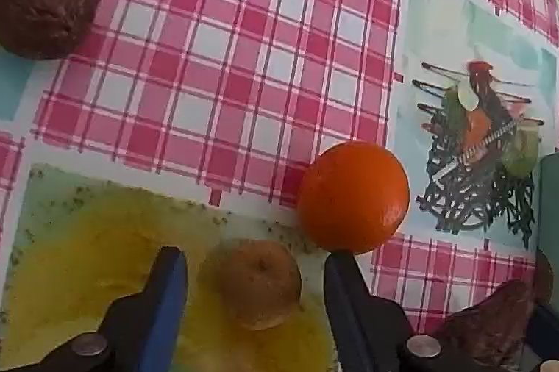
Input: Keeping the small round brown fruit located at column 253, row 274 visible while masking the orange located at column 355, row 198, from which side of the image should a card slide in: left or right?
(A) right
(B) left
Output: A
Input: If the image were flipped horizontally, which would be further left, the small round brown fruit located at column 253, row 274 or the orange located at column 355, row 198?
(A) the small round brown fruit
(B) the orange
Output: B
